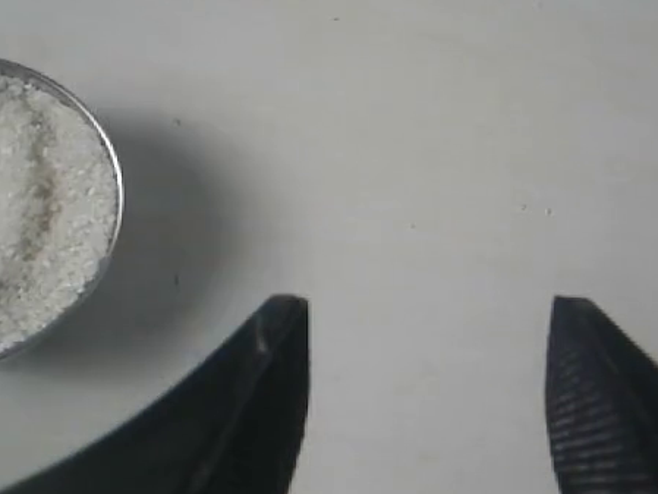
<question>Does the small steel bowl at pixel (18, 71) lie left or right of the jaws?</question>
<answer>Left</answer>
<question>The small steel bowl — depth? (in cm)</question>
<answer>32.7 cm</answer>
